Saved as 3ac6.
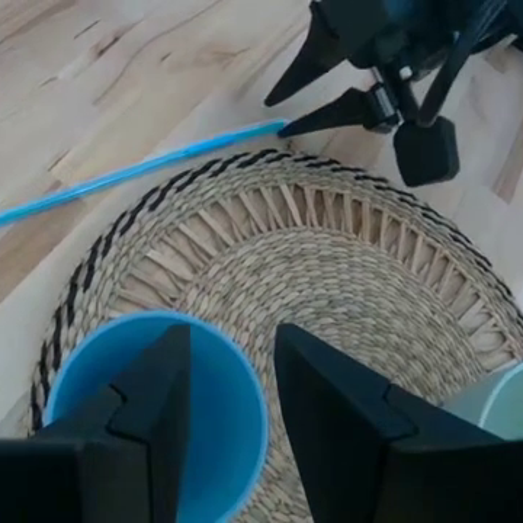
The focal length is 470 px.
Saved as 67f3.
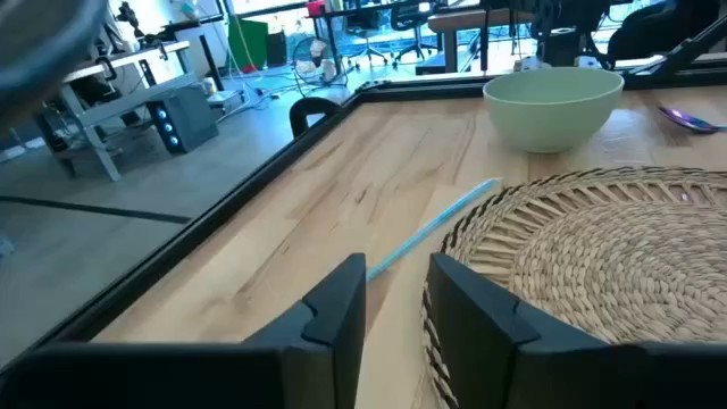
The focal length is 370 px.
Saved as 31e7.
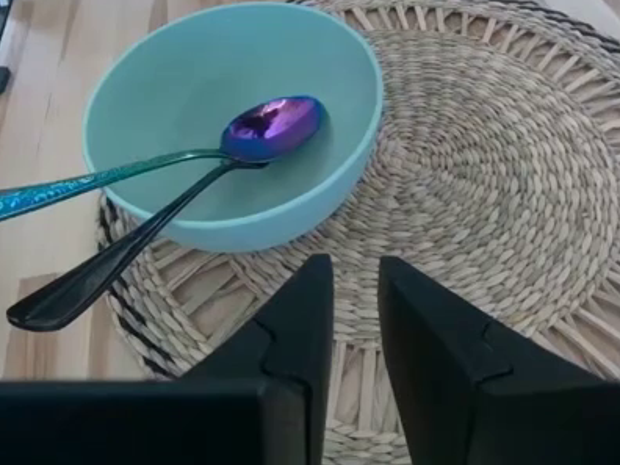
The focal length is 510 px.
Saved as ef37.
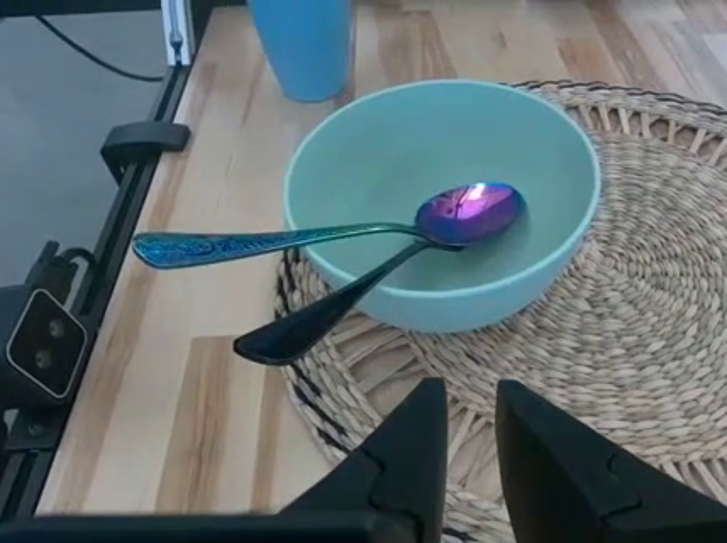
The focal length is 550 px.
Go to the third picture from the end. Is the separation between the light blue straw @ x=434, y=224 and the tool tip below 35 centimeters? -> yes
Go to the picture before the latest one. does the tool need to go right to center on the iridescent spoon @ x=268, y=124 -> no
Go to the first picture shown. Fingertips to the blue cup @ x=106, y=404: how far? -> The gap from the gripper tips to the blue cup @ x=106, y=404 is around 4.8 centimeters.
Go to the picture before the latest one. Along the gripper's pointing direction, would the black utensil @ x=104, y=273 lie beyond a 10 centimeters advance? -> no
